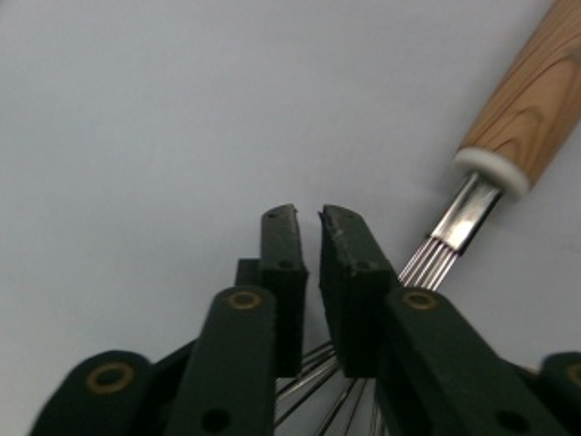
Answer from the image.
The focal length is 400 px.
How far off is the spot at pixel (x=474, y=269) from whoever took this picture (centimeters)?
12.0
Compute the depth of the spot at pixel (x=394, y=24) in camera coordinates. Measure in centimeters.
12.6
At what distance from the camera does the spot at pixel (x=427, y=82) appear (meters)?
0.122
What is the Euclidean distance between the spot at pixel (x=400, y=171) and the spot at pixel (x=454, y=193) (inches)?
0.7
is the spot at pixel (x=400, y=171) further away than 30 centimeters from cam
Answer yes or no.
no
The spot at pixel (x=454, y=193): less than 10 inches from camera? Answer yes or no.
yes
